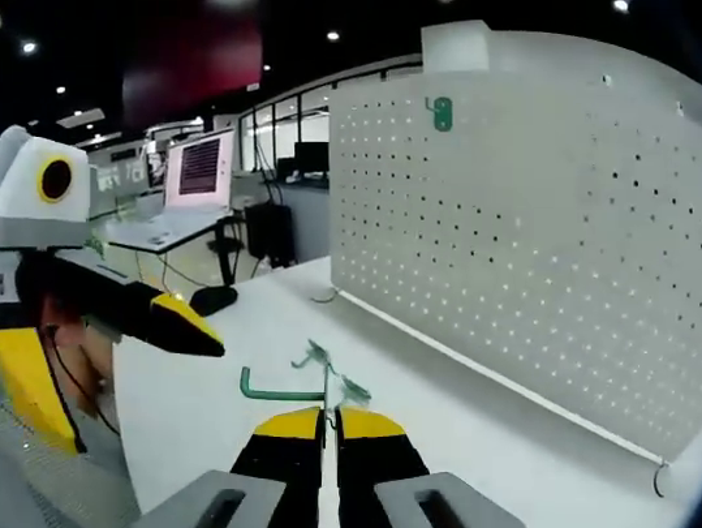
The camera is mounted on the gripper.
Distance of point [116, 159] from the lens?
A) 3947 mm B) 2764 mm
A)

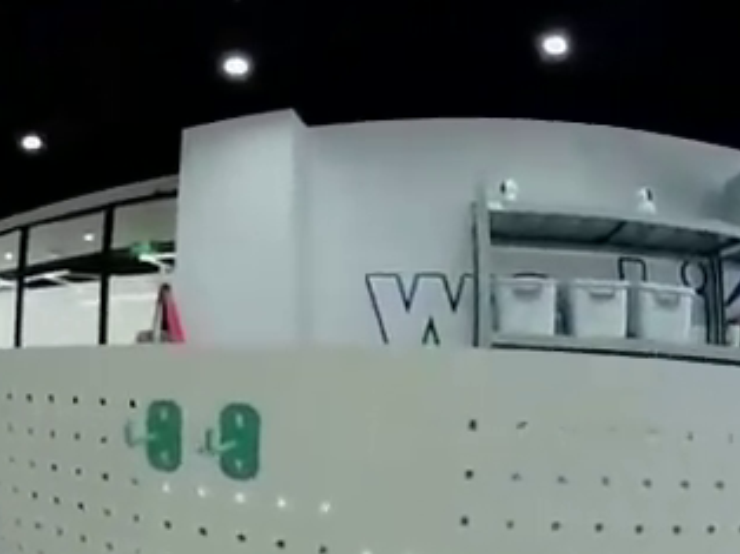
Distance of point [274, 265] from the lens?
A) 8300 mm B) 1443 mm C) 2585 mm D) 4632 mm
C)

